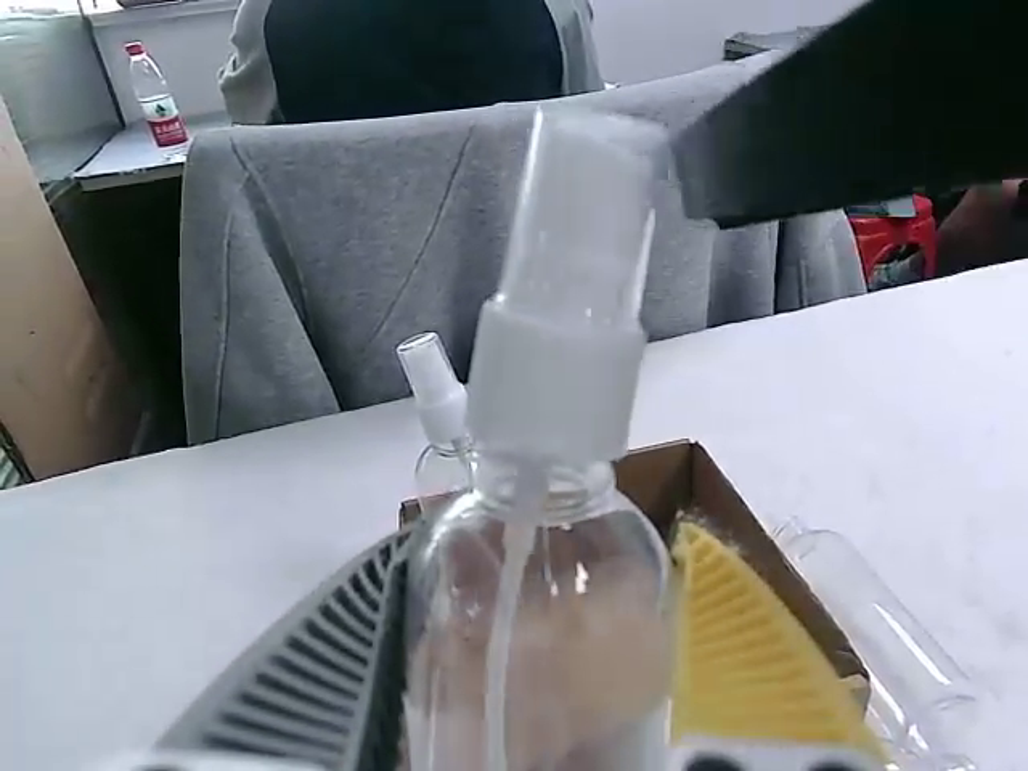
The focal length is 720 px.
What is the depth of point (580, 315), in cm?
12.1
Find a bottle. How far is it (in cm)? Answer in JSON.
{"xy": [540, 633], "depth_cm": 12.4}
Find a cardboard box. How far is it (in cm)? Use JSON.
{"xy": [677, 482], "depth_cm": 40.3}
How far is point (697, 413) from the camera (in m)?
0.474
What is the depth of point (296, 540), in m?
0.434
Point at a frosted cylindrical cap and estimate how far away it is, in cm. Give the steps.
Location: (440, 397)
Edge pixels: (415, 396), (457, 380)
Size in the image = √((457 - 415)² + (396 - 380)²) = 45 px
True size ≈ 2.0 cm
Depth = focal length · true size / size in the image = 720 · 2.0 / 45 = 32.0 cm
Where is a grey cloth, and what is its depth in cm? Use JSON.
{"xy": [338, 240], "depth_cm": 55.4}
